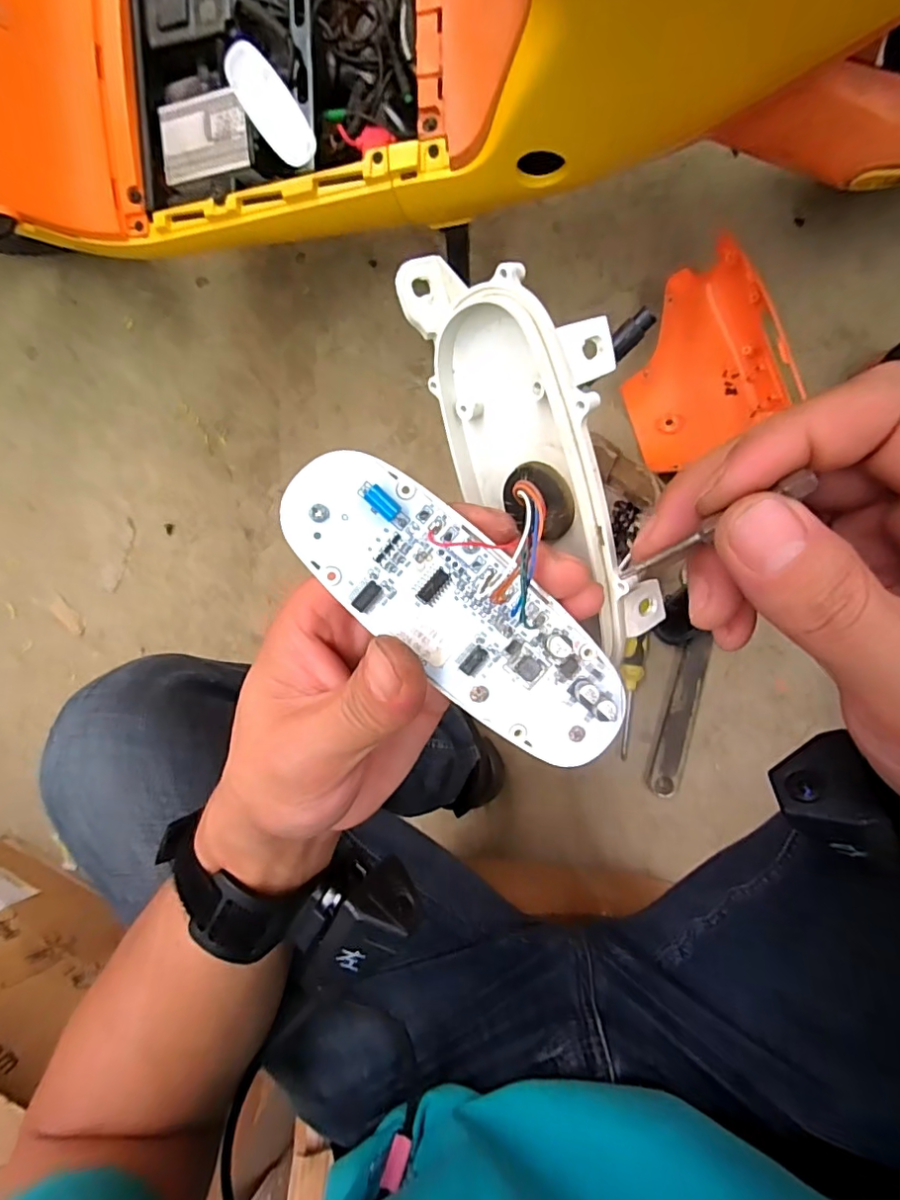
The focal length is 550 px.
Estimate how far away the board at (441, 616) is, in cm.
15.5
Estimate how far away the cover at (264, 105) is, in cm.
50.2
